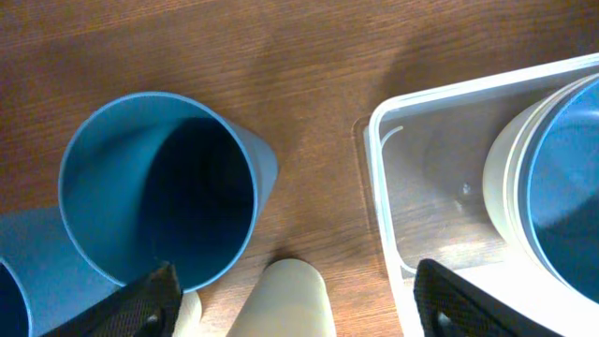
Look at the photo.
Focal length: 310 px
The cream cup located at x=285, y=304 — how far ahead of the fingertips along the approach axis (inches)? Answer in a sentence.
The remaining forward travel before the fingers are even with the cream cup located at x=285, y=304 is 2.8 in.

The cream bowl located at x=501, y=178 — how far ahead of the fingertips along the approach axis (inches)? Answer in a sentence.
The remaining forward travel before the fingers are even with the cream bowl located at x=501, y=178 is 5.1 in.

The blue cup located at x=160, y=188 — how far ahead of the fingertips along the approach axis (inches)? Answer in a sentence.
The remaining forward travel before the fingers are even with the blue cup located at x=160, y=188 is 4.6 in.

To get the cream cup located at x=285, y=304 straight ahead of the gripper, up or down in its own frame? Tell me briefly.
Shift down.

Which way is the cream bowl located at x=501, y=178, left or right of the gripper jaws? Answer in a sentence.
Aligning the TCP with the cream bowl located at x=501, y=178 requires a shift to the right.

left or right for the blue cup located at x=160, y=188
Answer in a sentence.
The side of the gripper that the blue cup located at x=160, y=188 is on is the left.

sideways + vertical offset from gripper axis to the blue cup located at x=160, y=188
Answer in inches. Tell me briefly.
Move 3.9 in left and 1.4 in down.

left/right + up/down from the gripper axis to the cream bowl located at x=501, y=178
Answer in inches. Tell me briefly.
You'd move 5.9 in right and 1.3 in down.

